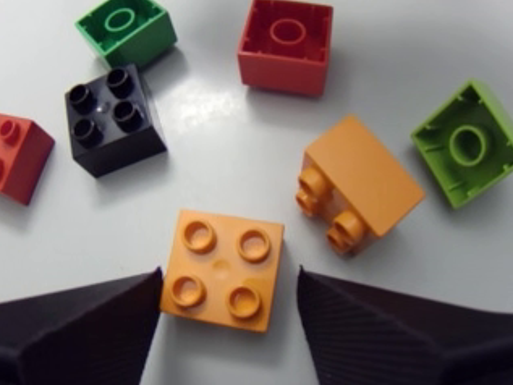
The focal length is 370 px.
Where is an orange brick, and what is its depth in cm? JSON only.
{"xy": [219, 269], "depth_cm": 10.4}
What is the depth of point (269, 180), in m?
0.129
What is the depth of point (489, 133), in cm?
9.7
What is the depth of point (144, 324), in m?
0.093
